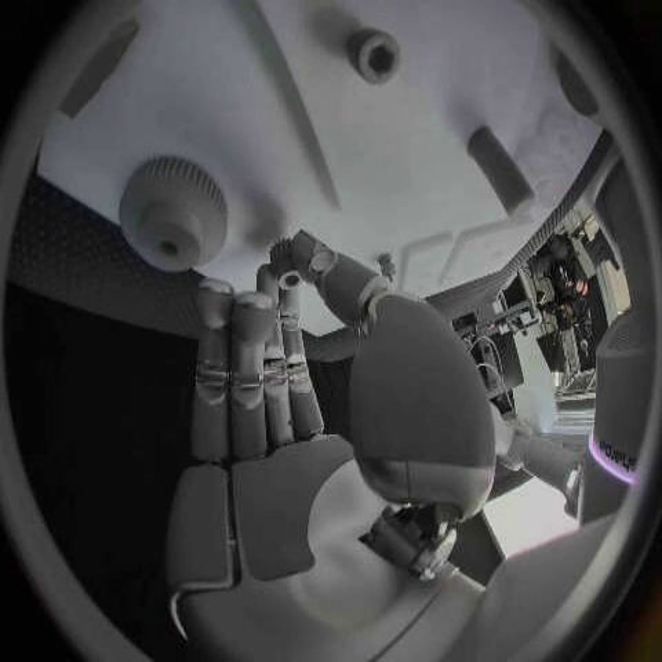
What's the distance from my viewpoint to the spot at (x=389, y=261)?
16.3 cm.
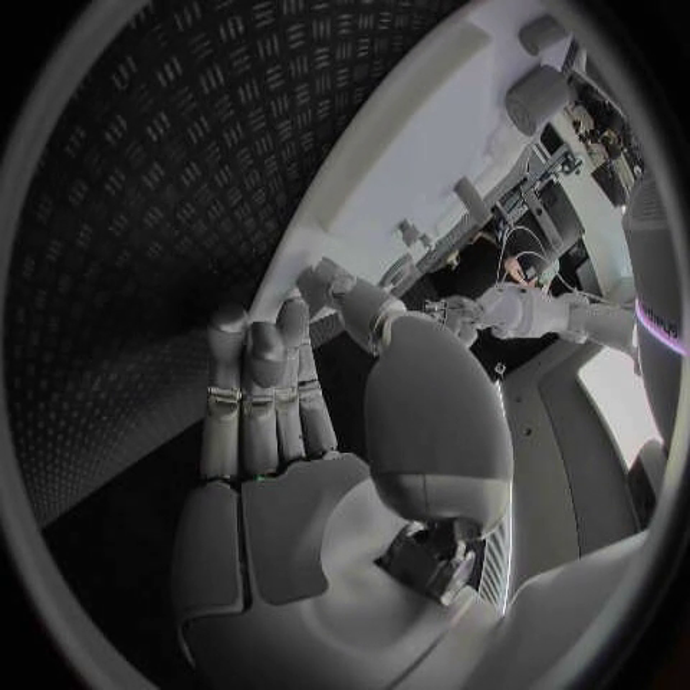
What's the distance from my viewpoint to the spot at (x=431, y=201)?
13.1 cm.
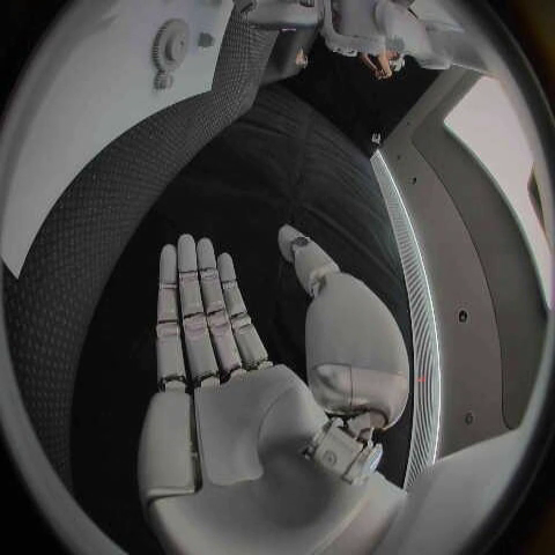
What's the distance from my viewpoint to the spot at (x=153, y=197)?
22.9 cm.
